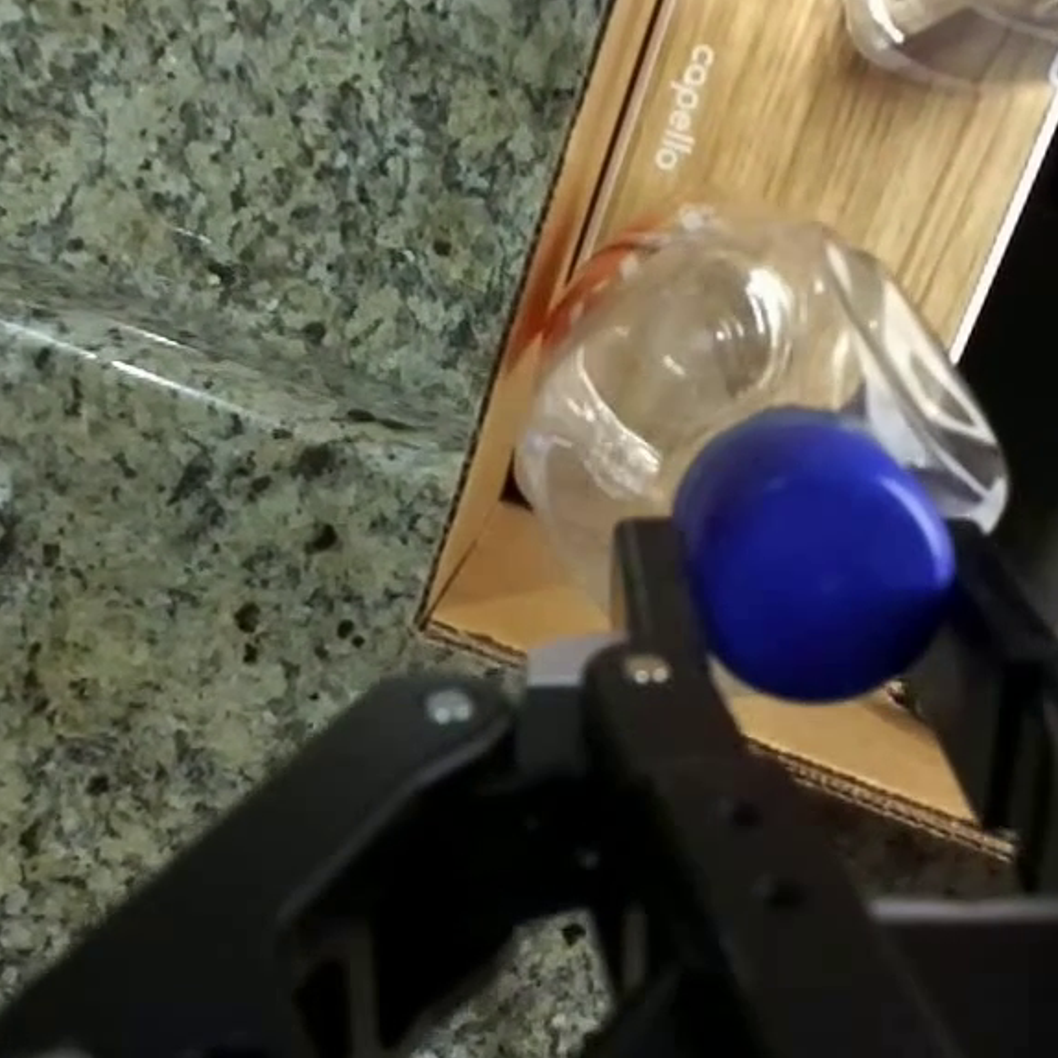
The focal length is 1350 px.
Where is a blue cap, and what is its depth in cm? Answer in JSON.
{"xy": [815, 535], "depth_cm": 15.3}
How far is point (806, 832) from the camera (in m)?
0.097
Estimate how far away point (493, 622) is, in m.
0.260
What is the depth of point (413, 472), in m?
0.398
